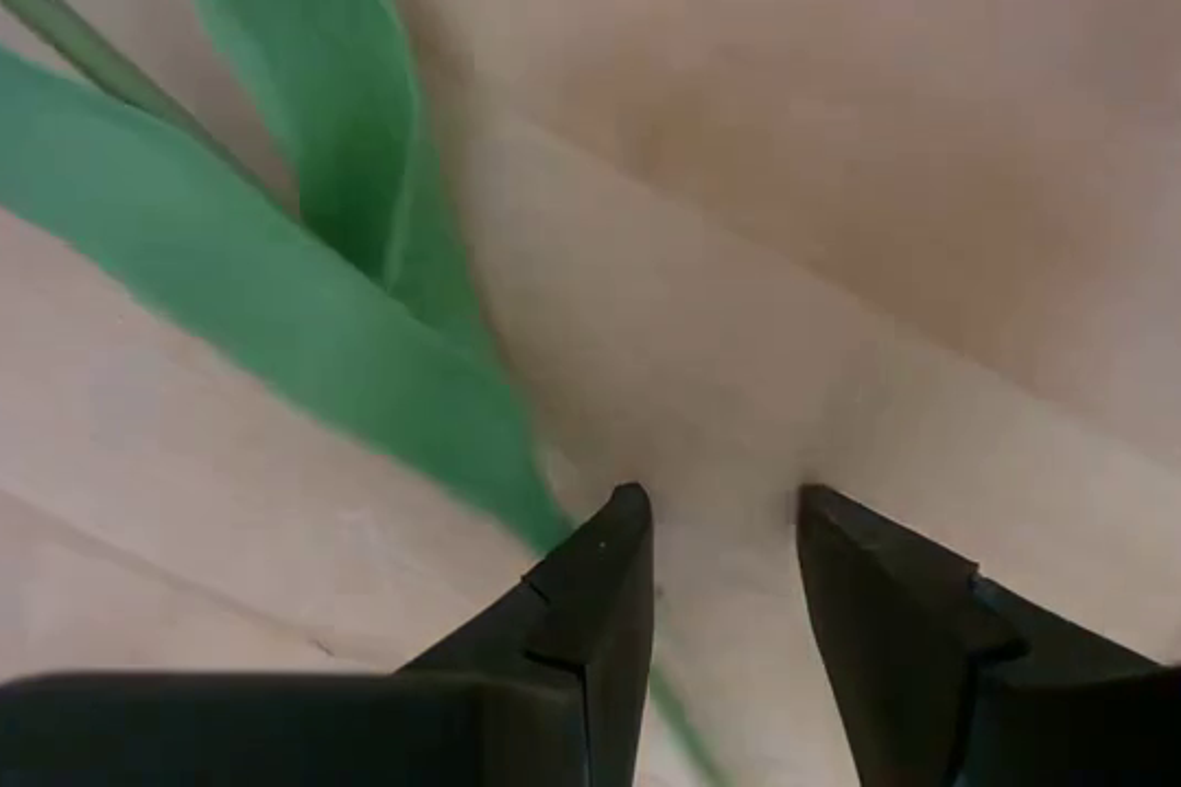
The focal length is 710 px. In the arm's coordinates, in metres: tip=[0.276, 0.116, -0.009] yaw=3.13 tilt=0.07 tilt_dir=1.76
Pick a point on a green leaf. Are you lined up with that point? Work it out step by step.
Green leaf: pixel (278, 307)
Where the gripper would land: (720, 524)
Gap right in the picture ≈ -0.062 m
Gap up in the picture ≈ 0.034 m
Picture right, in the arm's axes = (cos(yaw), sin(yaw)) = (cos(3.13), sin(3.13)) = (-1.000, 0.012)
Picture up, in the arm's axes = (-sin(yaw), cos(yaw)) = (-0.012, -1.000)
Move = gap right · picture right + gap up · picture up = -0.062 · (-1.000, 0.012) + 0.034 · (-0.012, -1.000) = (0.062, -0.035) m
Goal = tip + move = (0.276, 0.116) + (0.062, -0.035) = (0.338, 0.081) m
Distance to move = √(0.062² + (-0.035)²) = 0.071 m
Lined up (within 0.02 m)? 0.071 ≥ 0.02, so no
